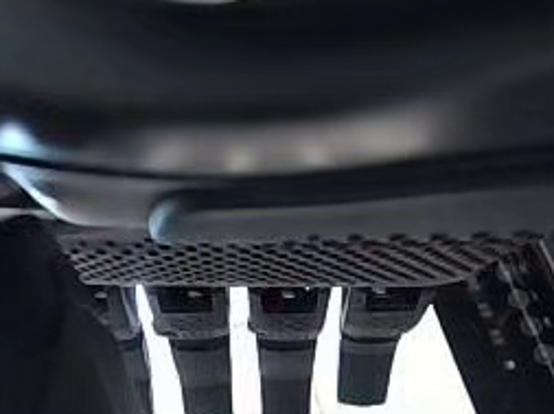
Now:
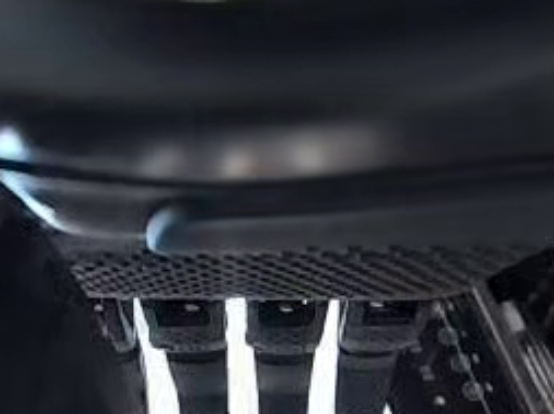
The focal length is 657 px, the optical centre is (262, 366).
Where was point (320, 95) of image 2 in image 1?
on the gripper
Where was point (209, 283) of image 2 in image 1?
on the gripper
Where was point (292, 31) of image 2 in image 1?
on the gripper
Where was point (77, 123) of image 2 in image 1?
on the gripper
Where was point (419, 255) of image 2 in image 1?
on the gripper
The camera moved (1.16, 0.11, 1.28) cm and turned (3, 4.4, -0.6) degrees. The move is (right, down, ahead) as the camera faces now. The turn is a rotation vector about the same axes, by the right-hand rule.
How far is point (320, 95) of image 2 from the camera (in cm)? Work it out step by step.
In image 1: it moves with the camera, so can't triangulate
Depth ~ 5.4 cm
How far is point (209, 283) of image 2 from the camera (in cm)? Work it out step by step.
In image 1: it moves with the camera, so can't triangulate
Depth ~ 8.3 cm
